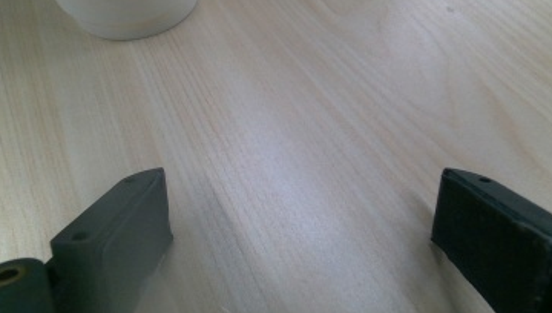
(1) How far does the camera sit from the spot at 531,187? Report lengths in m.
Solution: 0.113m
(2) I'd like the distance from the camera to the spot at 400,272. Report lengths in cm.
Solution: 9.9cm
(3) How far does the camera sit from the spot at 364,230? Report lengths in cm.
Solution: 10.5cm
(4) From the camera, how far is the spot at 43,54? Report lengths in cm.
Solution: 14.4cm
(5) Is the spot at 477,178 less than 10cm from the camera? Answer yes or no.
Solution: yes
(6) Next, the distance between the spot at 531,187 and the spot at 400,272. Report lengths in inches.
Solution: 2.2in
